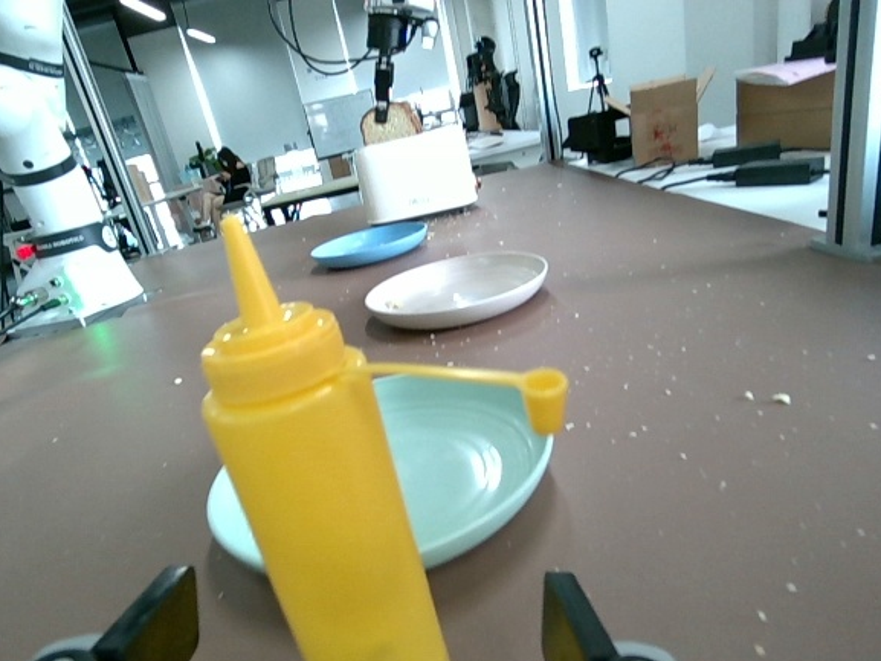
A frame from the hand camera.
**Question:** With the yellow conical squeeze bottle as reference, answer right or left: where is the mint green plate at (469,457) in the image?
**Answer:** right

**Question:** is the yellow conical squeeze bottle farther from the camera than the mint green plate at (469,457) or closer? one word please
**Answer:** closer

